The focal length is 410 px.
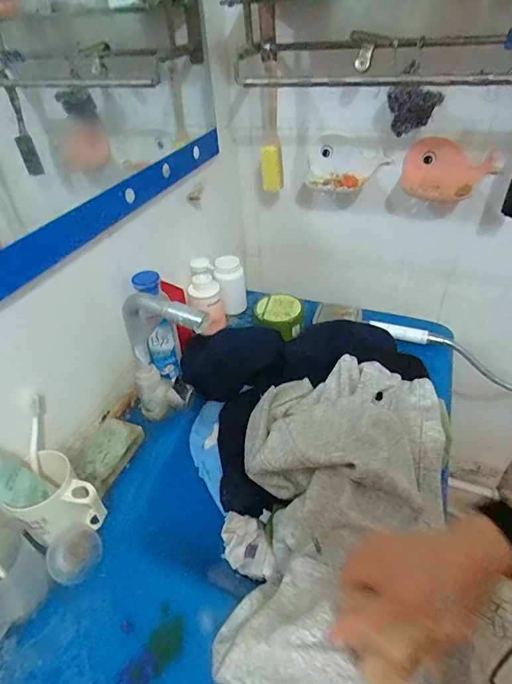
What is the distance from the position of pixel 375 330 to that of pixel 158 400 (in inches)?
15.48

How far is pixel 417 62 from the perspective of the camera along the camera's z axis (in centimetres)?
61.5

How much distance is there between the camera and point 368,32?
23.69 inches

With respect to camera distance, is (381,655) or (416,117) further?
(416,117)

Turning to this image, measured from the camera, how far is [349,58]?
0.620m

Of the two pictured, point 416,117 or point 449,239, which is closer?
point 416,117

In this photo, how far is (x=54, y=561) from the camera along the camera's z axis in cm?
50.3

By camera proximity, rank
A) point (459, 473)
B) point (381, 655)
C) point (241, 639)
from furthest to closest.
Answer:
point (459, 473)
point (241, 639)
point (381, 655)

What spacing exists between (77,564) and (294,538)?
271 millimetres

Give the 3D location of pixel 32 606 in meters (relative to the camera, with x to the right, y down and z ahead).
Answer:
(-0.255, 0.302, 0.471)

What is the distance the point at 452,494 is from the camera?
3.876ft

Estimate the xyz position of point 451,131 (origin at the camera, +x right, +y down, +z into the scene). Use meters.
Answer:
(0.318, -0.342, 0.669)

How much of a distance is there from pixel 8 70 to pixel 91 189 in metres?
0.288

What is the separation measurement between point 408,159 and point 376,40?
0.690 feet

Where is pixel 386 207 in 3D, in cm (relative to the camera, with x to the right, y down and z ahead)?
(26.2, -26.8, 82.2)

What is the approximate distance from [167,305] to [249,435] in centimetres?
24.9

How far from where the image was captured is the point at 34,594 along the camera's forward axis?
475mm

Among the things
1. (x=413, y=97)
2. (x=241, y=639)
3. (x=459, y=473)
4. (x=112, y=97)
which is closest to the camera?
(x=241, y=639)

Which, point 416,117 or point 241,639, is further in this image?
point 416,117

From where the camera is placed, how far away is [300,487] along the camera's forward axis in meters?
0.604

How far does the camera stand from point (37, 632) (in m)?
0.461

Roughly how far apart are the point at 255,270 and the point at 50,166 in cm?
58.2

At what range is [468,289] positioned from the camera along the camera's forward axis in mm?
913
